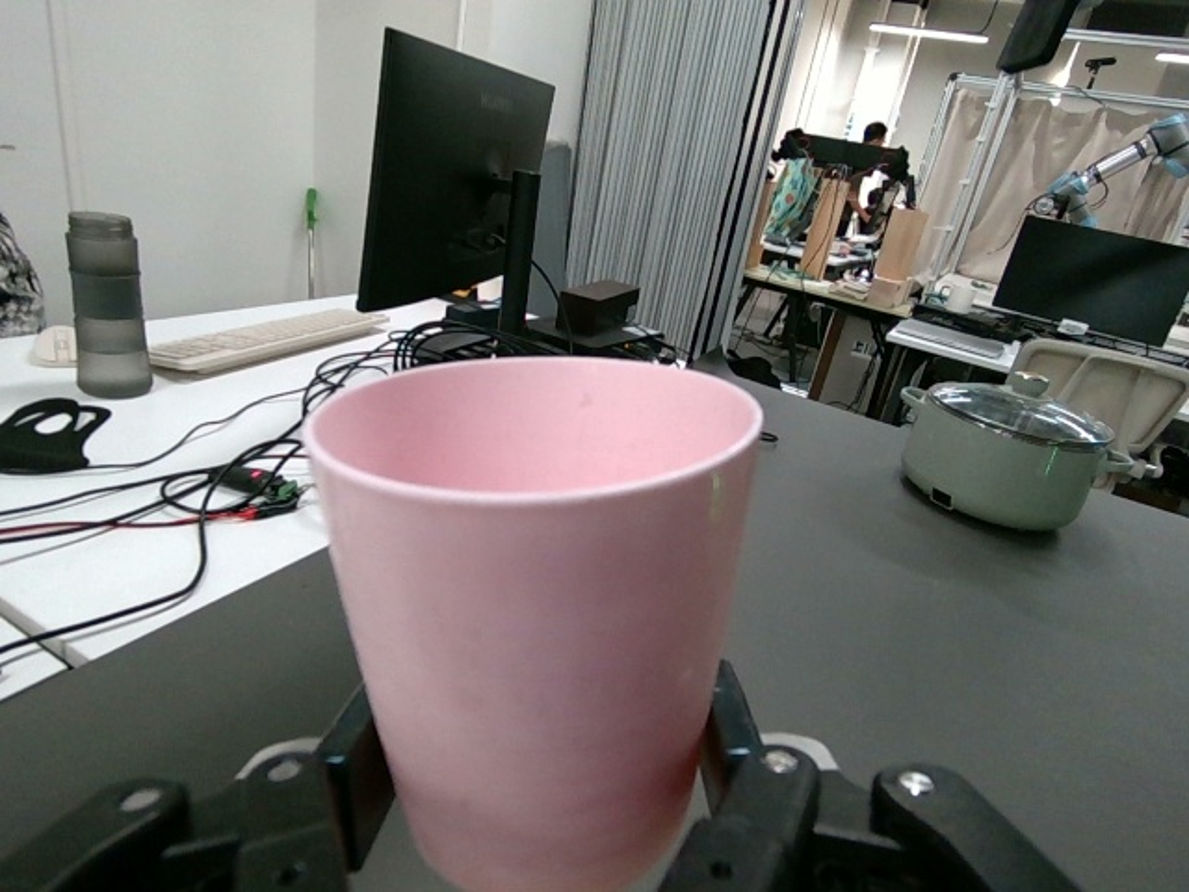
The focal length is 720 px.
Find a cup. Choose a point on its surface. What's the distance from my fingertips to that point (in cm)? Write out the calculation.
Where the fingertips would meet: pixel (555, 726), depth ≈ 16.4 cm
Cup: pixel (539, 577), depth ≈ 8.7 cm
Ahead = object depth - fingertip depth = 8.7 - 16.4 = -7.7 cm
Right of the fingertips ≈ 0.3 cm
Down from the fingertips ≈ -4.7 cm
Total distance = √(ahead² + right² + down²) = √((-7.7)² + 0.3² + (-4.7)²) = 9.0 cm
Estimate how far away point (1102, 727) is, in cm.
61.2
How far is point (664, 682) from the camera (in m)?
0.103
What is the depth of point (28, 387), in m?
0.865
